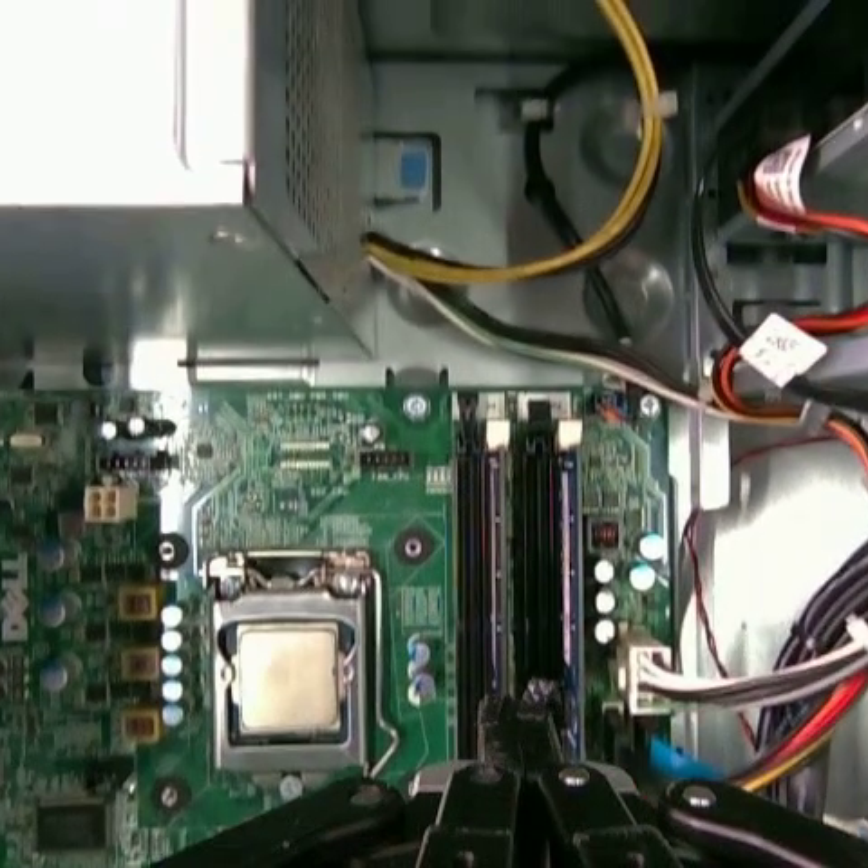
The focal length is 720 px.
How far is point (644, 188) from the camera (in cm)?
17.0
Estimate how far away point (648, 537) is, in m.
0.217
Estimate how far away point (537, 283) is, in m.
0.234
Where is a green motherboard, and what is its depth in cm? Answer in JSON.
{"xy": [181, 610], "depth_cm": 21.6}
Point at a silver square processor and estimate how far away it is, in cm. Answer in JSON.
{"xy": [286, 688], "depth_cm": 21.4}
